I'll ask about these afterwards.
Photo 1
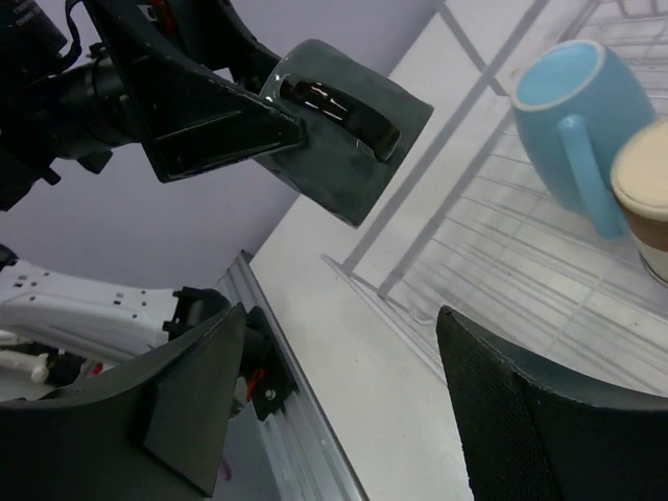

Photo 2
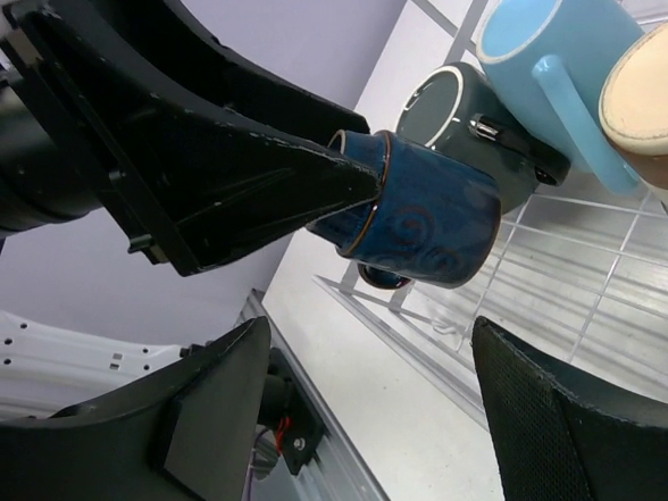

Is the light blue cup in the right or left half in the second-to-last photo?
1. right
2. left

1.

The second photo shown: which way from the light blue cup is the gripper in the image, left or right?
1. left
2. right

1.

